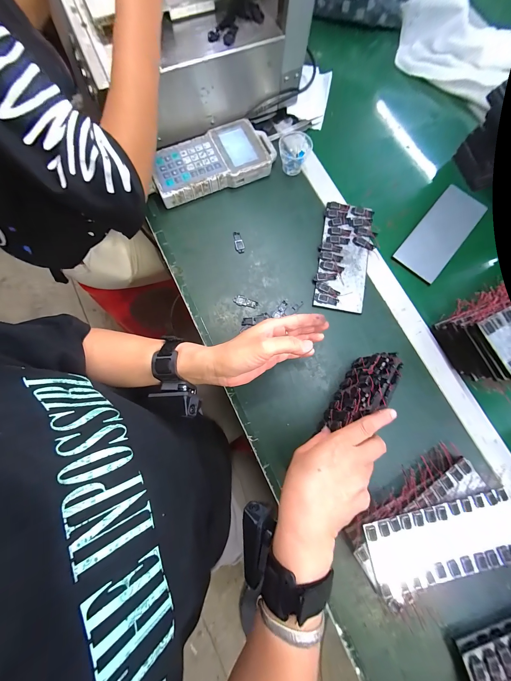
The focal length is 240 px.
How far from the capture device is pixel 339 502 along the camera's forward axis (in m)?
0.228

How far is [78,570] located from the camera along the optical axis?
16.6 cm

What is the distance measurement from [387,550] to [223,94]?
71.1 cm

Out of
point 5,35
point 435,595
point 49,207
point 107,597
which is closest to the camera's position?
point 107,597

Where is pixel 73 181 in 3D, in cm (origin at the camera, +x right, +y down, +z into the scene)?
(-23.3, -20.4, 30.9)

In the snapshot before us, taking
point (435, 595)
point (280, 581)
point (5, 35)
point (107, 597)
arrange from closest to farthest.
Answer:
point (107, 597), point (280, 581), point (5, 35), point (435, 595)

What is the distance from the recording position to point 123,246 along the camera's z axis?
55.4 cm

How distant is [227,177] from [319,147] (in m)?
0.203

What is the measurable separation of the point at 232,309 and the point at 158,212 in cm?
22.2

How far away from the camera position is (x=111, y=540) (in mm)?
186

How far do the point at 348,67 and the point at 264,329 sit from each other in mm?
716

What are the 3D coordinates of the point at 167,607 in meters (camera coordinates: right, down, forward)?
(-0.068, 0.207, 0.186)

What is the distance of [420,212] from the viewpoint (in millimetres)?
438

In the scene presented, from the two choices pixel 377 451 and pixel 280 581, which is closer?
pixel 280 581

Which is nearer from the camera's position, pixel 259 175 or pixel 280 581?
pixel 280 581

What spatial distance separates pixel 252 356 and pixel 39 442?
189 mm

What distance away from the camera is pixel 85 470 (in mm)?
194

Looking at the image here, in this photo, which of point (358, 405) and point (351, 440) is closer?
point (351, 440)

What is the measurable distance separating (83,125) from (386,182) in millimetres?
484

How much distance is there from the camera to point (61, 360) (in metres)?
0.250

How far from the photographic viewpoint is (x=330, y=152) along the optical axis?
466 millimetres

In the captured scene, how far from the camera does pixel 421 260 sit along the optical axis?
417 mm

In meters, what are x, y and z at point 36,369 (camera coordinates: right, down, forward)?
(-0.204, 0.027, 0.224)
